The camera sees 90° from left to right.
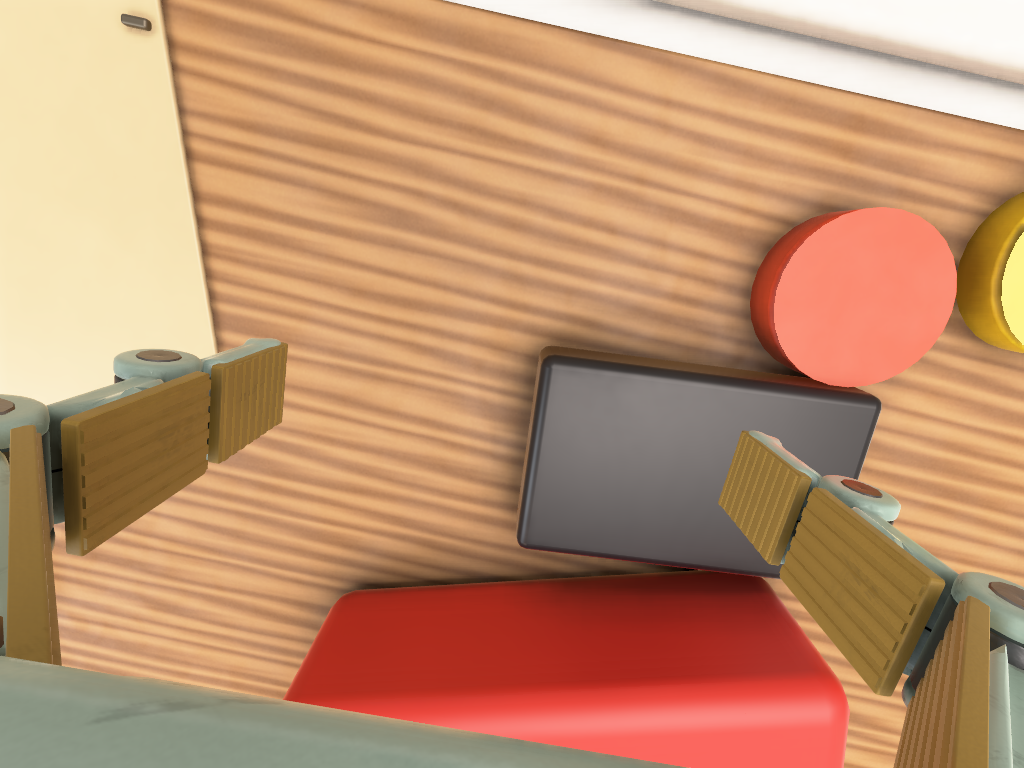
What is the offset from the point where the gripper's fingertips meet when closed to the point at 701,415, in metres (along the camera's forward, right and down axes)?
(0.123, 0.121, 0.004)

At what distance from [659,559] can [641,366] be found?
137 mm

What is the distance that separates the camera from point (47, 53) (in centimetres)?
31.2

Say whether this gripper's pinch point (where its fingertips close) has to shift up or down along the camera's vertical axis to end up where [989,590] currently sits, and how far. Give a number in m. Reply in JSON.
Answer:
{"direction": "down", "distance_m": 0.027}

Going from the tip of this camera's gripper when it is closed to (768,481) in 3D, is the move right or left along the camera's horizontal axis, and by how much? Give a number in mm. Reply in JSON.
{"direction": "right", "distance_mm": 88}

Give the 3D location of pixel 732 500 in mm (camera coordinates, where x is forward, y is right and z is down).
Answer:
(194, 84, 44)

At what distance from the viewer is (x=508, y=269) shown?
0.345 meters

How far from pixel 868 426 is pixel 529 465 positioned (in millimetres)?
217

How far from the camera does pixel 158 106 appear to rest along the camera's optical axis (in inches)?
12.55

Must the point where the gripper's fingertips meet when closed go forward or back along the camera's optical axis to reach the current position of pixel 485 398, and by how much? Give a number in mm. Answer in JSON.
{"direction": "forward", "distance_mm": 170}

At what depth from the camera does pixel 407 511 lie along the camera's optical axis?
15.54 inches

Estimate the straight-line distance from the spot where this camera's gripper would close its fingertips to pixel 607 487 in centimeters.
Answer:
16.0

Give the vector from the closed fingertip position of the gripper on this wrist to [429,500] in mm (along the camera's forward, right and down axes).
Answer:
(192, -63, 74)

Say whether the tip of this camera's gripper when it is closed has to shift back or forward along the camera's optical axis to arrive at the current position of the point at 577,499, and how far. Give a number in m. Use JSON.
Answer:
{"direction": "forward", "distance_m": 0.140}

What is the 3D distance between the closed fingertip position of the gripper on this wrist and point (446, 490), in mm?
207

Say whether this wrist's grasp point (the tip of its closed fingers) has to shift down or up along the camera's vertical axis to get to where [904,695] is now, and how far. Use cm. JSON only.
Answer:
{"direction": "down", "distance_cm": 5.6}

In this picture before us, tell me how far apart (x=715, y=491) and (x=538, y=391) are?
0.445 feet

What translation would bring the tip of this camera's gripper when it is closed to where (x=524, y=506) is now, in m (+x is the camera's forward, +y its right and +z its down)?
(0.145, 0.009, 0.067)

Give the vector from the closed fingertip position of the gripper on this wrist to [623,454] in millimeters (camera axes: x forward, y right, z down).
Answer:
(131, 73, 30)

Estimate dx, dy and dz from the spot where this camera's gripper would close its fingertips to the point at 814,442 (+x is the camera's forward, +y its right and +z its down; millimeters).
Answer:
(127, 195, 21)
